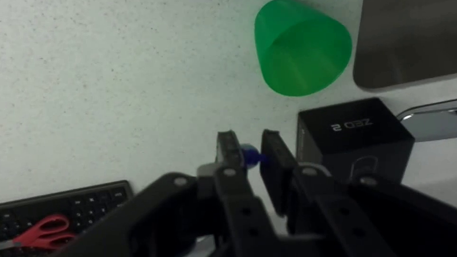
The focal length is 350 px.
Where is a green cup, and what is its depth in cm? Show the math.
Pixel: (303, 40)
Opposite edges: (254, 32), (342, 72)
Apparent size = sqrt((342 - 254)^2 + (72 - 32)^2) = 97 px
Physical size: about 8.7 cm
Distance from the camera = focal length * physical size / apparent size = 350 * 8.7 / 97 = 31.4 cm
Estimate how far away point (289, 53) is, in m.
0.311
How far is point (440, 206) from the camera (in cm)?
10.6
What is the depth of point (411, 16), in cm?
37.2
